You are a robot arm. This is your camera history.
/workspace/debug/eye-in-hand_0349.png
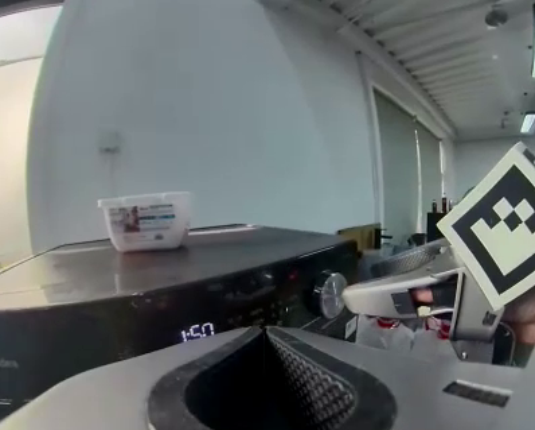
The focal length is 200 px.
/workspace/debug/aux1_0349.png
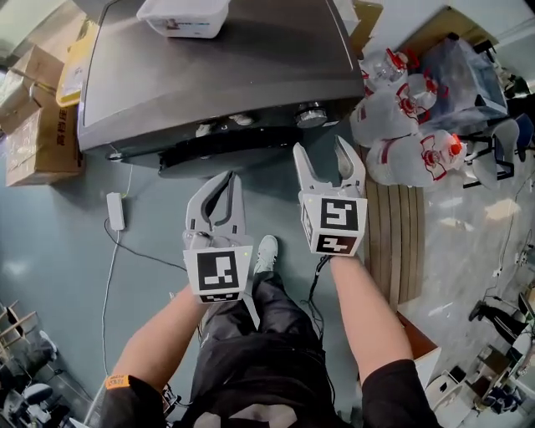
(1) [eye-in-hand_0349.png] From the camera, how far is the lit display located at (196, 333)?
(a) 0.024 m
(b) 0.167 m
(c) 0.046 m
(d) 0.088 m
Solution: (b)
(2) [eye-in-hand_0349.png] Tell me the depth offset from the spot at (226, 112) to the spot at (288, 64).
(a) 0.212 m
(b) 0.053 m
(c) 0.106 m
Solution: (a)
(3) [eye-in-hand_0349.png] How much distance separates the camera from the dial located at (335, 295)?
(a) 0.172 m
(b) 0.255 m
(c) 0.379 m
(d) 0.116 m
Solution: (b)
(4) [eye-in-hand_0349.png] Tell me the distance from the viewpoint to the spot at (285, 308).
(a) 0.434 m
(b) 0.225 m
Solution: (b)
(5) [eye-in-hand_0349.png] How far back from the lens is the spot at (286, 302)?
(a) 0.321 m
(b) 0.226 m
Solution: (b)
